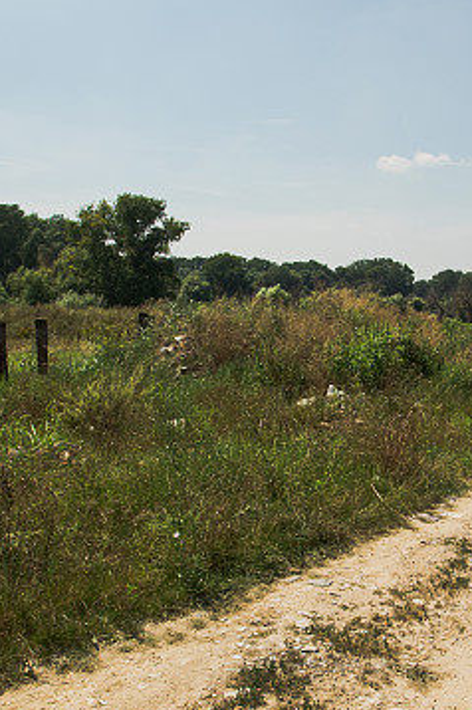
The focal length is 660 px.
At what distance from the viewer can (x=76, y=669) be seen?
4251 millimetres

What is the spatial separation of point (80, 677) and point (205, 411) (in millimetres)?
5191

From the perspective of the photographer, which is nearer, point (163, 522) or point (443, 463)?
point (163, 522)

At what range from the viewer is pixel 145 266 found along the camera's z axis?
4001 cm

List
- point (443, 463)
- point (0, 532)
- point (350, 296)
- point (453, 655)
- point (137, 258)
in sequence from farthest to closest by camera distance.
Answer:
1. point (137, 258)
2. point (350, 296)
3. point (443, 463)
4. point (0, 532)
5. point (453, 655)

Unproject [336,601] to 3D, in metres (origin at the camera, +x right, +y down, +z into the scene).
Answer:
(0.81, 1.98, 5.04)

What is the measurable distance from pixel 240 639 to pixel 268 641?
20cm

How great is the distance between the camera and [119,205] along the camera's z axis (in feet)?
129

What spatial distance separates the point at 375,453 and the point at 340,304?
7.44 meters

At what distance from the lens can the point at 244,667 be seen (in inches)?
164

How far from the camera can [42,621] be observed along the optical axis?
15.1ft

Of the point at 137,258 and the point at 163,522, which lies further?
the point at 137,258

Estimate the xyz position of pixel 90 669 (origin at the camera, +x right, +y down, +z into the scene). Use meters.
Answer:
(-0.94, 2.07, 4.24)

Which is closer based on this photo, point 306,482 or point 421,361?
point 306,482

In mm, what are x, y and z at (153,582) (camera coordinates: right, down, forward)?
(-638, 1821, 5176)

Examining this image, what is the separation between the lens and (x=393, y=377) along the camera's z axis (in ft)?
37.8

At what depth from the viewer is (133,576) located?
205 inches

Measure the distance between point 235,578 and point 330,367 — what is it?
6.55 m

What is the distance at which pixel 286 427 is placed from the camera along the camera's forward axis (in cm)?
899

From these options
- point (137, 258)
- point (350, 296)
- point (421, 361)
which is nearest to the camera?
point (421, 361)

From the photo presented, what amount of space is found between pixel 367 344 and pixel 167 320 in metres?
4.09

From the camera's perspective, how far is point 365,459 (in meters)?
7.97

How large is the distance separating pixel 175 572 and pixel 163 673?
1.21m
